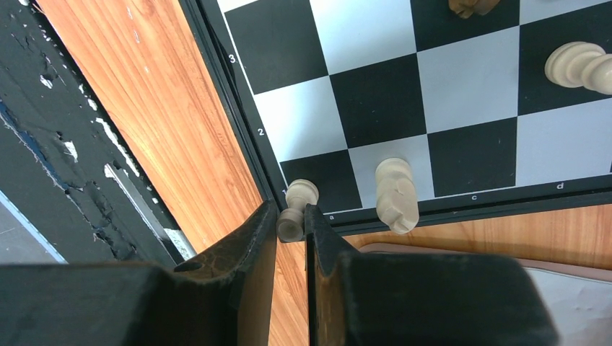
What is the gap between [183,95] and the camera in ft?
0.56

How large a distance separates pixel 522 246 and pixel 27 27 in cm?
30.4

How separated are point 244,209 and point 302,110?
0.09 metres

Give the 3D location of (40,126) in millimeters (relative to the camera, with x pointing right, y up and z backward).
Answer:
(-167, 29, -196)

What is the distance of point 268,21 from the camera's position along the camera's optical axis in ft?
0.41

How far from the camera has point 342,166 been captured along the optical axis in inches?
5.99

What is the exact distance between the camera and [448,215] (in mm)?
155

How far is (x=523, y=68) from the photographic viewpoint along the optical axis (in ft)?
0.39

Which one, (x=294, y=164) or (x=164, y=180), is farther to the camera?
(x=164, y=180)

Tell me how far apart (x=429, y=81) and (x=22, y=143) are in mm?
247

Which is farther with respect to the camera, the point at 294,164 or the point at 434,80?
the point at 294,164

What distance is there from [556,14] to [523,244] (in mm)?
129

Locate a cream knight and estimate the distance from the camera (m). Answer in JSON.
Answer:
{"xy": [396, 193], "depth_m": 0.126}

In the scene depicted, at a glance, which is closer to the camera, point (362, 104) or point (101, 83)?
point (362, 104)

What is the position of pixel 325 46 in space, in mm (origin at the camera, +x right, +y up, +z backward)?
(9, 51, -126)

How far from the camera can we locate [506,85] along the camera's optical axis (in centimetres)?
12.2

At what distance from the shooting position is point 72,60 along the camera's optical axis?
17.2cm

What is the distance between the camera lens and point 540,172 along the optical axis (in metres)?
0.14
